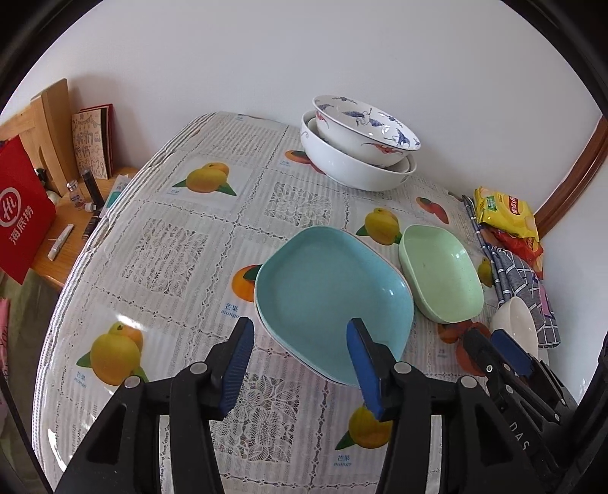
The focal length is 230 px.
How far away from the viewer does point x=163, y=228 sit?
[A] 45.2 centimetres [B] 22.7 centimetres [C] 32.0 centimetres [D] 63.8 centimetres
B
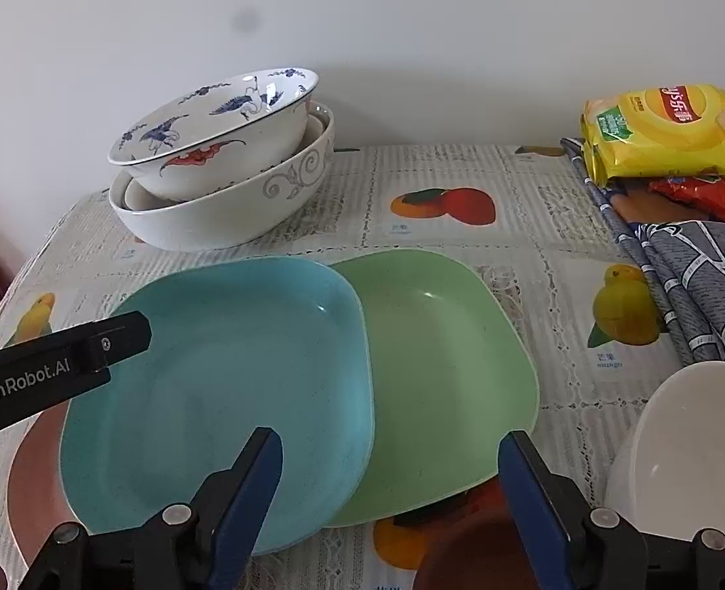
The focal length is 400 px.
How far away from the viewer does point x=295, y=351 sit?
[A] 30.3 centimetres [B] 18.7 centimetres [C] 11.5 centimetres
B
